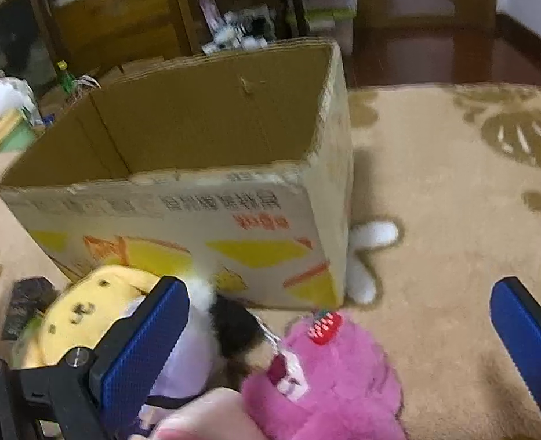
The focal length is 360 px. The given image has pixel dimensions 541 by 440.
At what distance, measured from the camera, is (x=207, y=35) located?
129.2 centimetres

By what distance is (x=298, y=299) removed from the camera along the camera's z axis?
20.9 centimetres

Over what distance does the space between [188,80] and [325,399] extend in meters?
0.25

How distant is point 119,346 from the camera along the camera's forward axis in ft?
0.25

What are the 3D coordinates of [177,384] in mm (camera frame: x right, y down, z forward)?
(-45, 74, 147)

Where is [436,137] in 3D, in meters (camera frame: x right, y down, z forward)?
(0.149, -0.074, 0.292)

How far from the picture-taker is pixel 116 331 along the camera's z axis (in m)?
0.08

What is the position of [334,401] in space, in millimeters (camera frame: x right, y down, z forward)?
(23, 77, 135)

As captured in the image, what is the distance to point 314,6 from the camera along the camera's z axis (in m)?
1.26

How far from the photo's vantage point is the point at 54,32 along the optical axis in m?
1.26

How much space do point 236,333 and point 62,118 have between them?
0.782 ft

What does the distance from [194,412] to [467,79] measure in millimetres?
1503

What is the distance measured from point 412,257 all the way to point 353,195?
75 millimetres

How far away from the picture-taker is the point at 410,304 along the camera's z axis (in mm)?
200

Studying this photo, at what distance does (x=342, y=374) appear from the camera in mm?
140

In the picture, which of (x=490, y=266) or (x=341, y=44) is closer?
(x=490, y=266)

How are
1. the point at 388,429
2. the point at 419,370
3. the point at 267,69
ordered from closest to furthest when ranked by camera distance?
the point at 388,429 < the point at 419,370 < the point at 267,69

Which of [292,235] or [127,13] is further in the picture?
[127,13]

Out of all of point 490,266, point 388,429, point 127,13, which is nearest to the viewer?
point 388,429

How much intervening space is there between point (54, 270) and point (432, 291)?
0.33 metres

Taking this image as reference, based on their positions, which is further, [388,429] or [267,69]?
[267,69]

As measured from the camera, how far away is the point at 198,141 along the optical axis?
12.49 inches

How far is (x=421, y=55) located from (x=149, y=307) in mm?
1691
